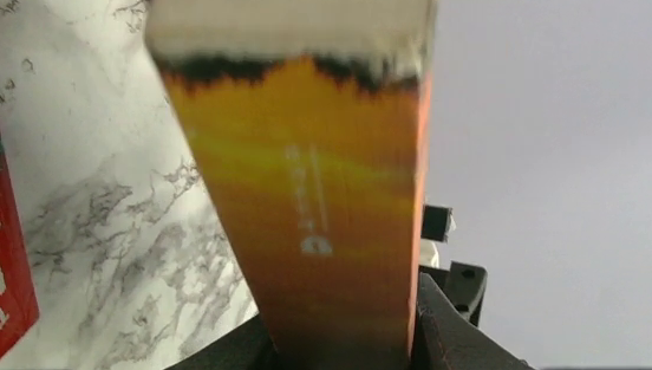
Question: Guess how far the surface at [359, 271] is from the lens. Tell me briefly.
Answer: I'd say 7.4 cm.

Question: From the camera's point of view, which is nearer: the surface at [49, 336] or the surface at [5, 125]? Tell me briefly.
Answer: The surface at [5, 125], by the look of it.

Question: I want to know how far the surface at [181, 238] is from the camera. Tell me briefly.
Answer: I'd say 38.1 cm.

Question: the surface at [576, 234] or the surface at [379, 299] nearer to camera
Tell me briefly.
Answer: the surface at [379, 299]

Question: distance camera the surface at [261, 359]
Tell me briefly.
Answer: Its depth is about 8.6 cm.

